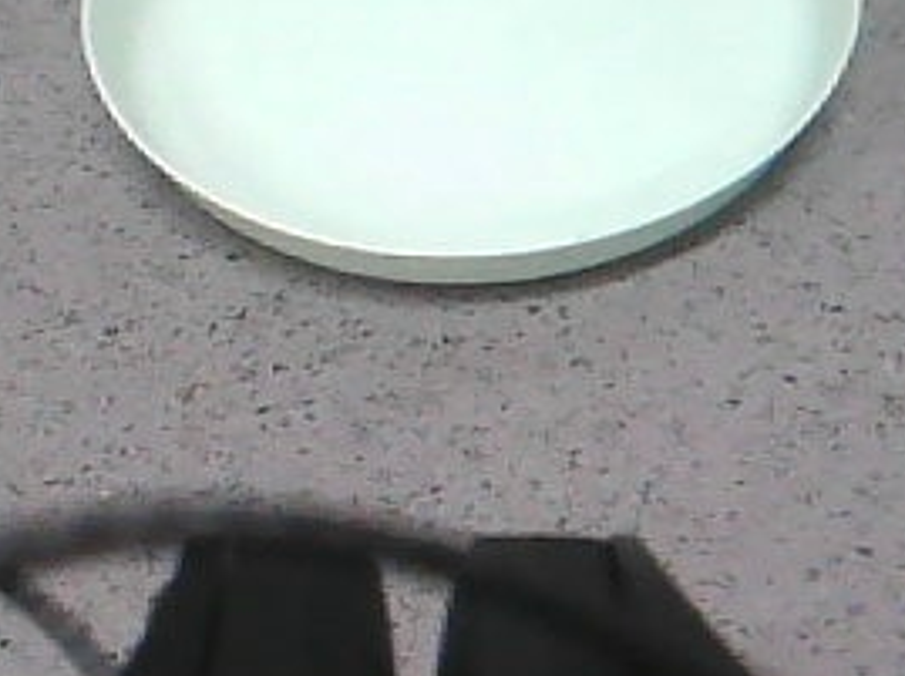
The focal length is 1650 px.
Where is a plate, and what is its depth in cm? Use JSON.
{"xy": [455, 15], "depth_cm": 41.1}
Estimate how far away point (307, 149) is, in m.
0.384
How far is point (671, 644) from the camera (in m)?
0.101
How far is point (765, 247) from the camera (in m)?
0.358
